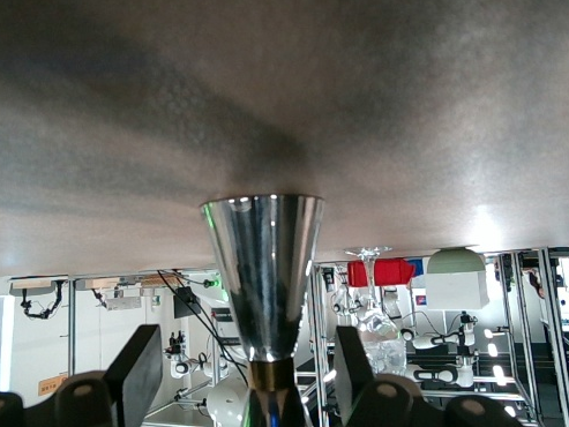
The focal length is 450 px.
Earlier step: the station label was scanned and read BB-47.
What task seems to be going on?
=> Picking up or placing a jigger
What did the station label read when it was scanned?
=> BB-47
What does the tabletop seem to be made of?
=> Brushed or dull metal
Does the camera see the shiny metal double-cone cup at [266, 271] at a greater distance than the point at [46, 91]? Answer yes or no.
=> Yes
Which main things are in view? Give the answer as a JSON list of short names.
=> ["metal double-cone cup", "gripper fingers", "clear stemmed glass", "red object", "white and green object", "robot arms", "metal frame", "tabletop"]
